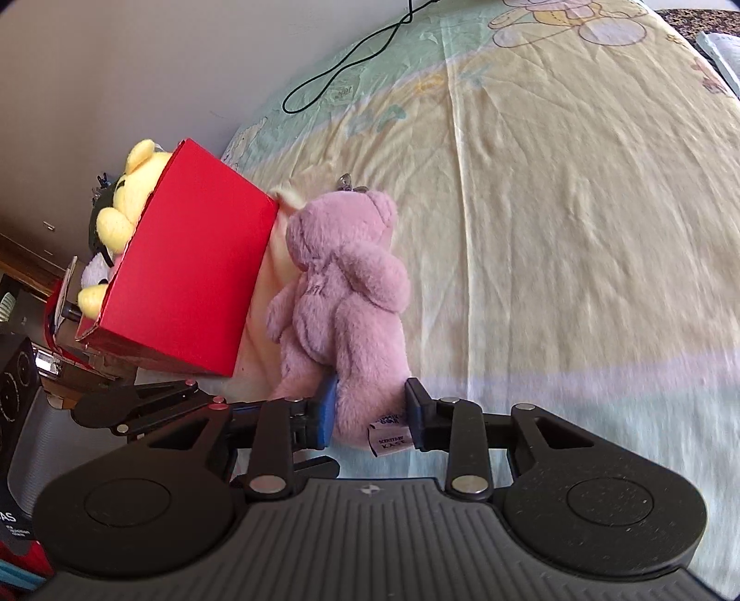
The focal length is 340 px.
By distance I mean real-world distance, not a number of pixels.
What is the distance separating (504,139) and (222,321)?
0.882ft

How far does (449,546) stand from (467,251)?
165mm

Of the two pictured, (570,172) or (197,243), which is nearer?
(570,172)

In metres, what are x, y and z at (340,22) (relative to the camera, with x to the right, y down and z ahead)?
(-0.055, -0.478, 0.451)

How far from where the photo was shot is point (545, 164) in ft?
0.572

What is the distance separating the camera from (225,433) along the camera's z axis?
7.8 centimetres

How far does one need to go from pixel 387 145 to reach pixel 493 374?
0.706ft

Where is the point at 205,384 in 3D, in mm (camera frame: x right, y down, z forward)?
(-163, 83, 301)

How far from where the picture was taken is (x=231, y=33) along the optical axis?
1.522ft

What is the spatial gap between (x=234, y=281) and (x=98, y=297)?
0.129 m

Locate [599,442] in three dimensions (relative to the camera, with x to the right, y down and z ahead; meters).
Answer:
(0.053, 0.033, 0.062)

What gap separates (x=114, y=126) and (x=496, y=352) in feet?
3.491

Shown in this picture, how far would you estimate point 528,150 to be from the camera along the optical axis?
7.29 inches

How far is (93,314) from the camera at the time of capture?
0.680 feet

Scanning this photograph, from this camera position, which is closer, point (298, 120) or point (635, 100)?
point (635, 100)

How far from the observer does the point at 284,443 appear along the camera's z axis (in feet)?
0.234

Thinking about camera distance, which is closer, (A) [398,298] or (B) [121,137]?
(A) [398,298]

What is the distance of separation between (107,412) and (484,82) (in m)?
0.360

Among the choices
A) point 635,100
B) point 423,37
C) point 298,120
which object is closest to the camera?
point 635,100

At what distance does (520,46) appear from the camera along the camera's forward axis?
0.747ft

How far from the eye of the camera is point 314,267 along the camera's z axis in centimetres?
18.7

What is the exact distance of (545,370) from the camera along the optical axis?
136mm

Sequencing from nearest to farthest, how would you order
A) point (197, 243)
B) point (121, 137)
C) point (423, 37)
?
1. point (197, 243)
2. point (423, 37)
3. point (121, 137)
